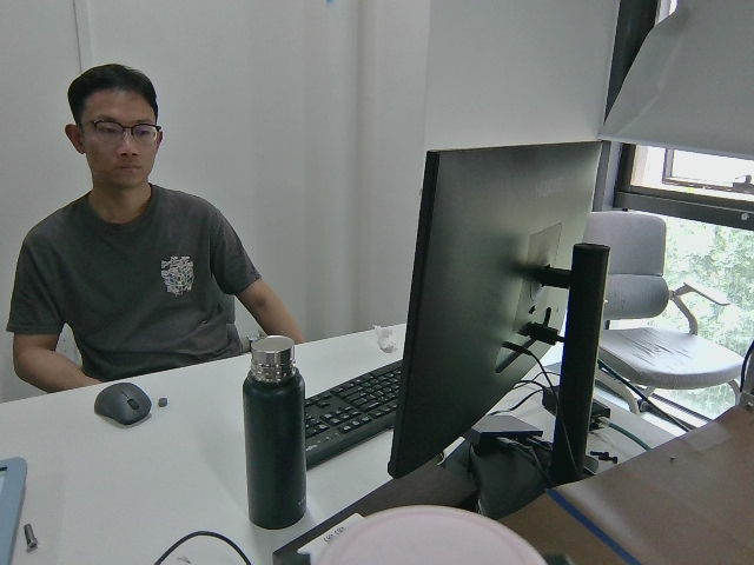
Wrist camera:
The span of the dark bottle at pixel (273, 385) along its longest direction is twenty-three centimetres.
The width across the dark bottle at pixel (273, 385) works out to six centimetres.
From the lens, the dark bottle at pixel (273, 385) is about sixty centimetres away.
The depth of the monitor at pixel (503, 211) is fifty-five centimetres.
